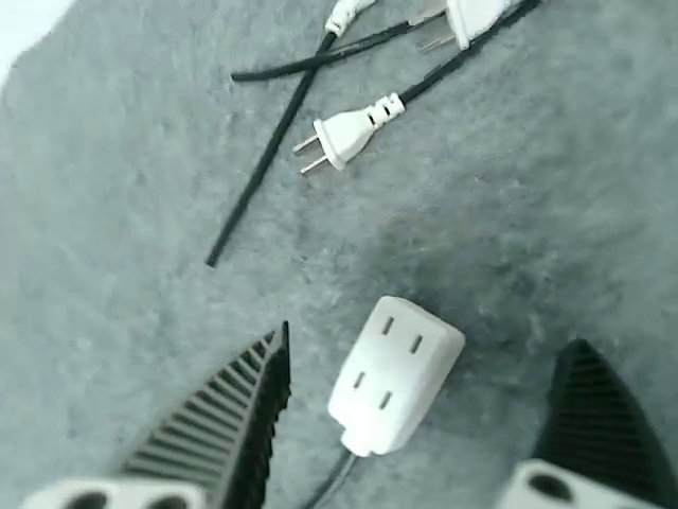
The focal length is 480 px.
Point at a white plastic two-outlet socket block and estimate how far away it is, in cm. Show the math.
Position in the image: (393, 371)
Edges: (349, 449), (427, 313)
Apparent span = √((427 − 349)² + (449 − 313)²) = 157 px
Real span ≈ 5.6 cm
Depth = focal length × real span ÷ apparent span = 480 × 5.6 ÷ 157 = 17.1 cm
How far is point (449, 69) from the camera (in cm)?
20.9
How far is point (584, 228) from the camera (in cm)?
16.9
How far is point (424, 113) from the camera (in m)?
0.21
